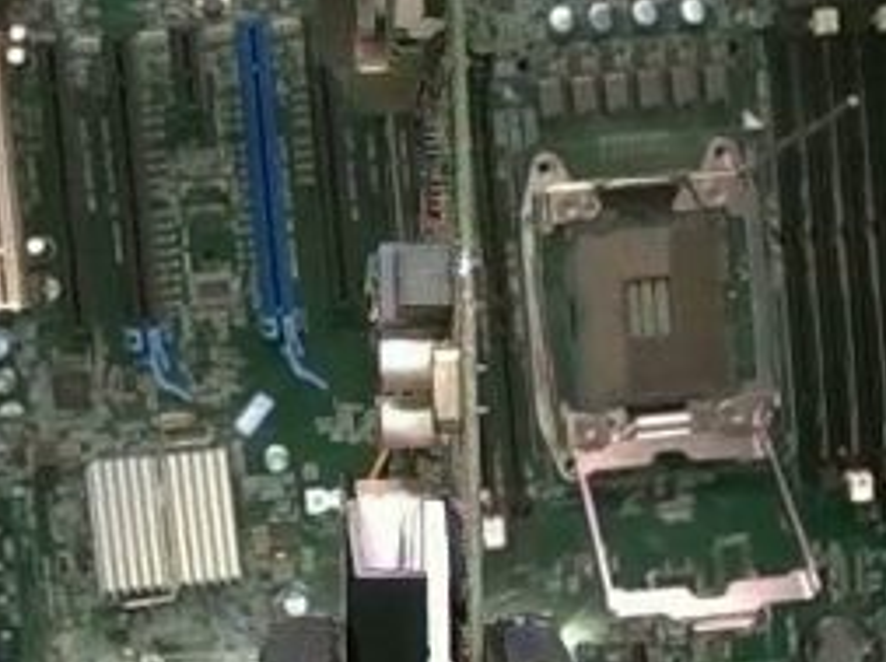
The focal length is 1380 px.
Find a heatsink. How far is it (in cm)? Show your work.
Location: (169, 516)
Edges: (93, 531), (235, 513)
Size in the image = sqrt((235 - 93)^2 + (531 - 513)^2) = 143 px
Physical size ≈ 4.4 cm
Distance from the camera = focal length * physical size / size in the image = 1380 * 4.4 / 143 = 42.5 cm
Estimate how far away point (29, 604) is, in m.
0.429
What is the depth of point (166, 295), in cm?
42.9
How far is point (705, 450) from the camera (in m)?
0.428
